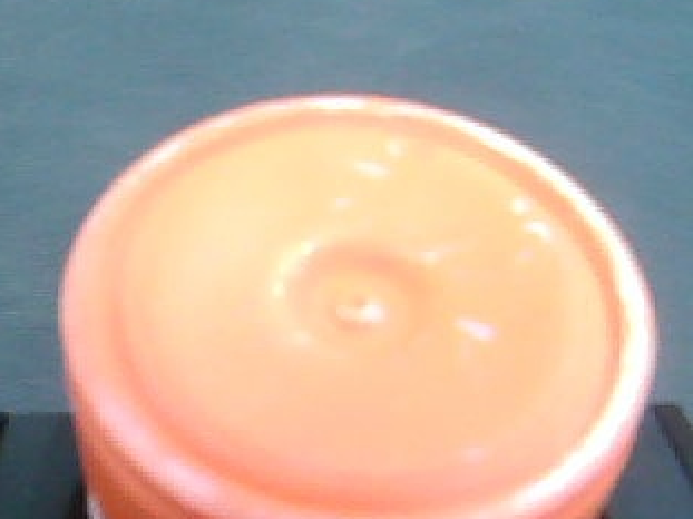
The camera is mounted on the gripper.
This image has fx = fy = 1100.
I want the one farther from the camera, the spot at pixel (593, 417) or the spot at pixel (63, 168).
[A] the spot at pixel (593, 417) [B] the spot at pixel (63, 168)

B

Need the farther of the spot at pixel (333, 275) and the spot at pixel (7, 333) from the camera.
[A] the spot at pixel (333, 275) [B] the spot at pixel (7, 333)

B

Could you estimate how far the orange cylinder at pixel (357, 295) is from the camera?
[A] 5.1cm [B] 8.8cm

B

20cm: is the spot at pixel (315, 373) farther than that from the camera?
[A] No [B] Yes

A

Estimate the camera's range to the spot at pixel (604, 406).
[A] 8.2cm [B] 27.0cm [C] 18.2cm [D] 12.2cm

A

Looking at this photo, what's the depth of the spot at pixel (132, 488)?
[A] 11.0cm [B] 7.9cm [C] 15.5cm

B

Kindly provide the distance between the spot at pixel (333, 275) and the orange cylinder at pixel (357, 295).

0.3cm

